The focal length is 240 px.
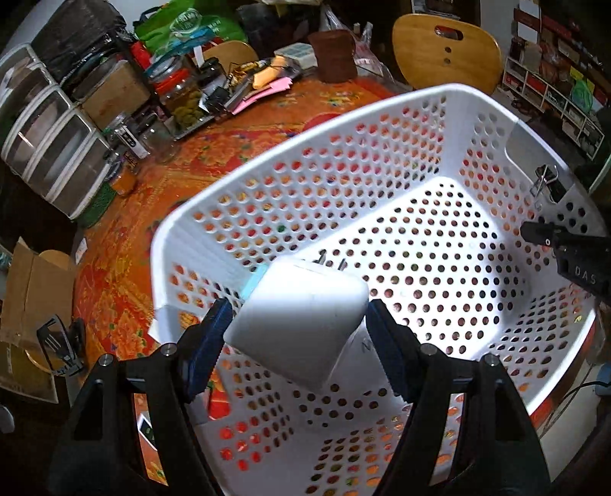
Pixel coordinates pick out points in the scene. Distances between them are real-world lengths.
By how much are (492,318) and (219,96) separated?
58.8 cm

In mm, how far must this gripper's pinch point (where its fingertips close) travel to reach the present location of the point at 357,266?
116

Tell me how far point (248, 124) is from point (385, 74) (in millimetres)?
652

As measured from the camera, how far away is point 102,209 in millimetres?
460

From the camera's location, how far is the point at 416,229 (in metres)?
0.23

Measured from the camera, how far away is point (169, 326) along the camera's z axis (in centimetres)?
11.5

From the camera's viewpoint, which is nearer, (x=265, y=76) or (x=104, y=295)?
(x=104, y=295)

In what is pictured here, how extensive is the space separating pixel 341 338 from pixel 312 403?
0.13 m

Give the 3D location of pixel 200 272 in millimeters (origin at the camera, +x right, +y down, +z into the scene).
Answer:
(-76, 24, 170)

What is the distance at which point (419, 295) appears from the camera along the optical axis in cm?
20.3

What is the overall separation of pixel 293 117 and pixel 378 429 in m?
0.47

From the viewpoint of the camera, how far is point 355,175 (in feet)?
0.65

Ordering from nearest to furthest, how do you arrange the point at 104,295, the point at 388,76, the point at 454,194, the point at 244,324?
the point at 244,324 → the point at 454,194 → the point at 104,295 → the point at 388,76

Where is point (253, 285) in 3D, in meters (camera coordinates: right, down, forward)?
(-0.043, 0.042, 0.216)

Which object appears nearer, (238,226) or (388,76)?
(238,226)

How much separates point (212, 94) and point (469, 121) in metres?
0.49

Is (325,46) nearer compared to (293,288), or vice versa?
(293,288)

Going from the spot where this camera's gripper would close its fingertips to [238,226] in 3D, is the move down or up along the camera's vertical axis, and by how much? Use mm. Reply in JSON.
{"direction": "up", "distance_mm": 46}

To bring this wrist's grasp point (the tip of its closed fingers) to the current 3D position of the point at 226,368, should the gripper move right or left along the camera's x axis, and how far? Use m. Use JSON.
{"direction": "left", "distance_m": 0.050}

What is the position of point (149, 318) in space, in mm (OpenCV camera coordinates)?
(-217, 113, 278)

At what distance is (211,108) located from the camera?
1.414ft

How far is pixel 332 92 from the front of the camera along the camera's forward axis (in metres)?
0.41

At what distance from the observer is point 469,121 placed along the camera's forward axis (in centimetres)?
16.6

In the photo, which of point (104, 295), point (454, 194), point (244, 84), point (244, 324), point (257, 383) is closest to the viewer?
point (244, 324)

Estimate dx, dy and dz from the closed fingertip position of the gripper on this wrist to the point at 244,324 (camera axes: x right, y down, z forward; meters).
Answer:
(-0.025, 0.005, -0.026)

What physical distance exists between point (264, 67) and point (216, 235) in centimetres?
48.4

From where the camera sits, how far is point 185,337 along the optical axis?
0.08 metres
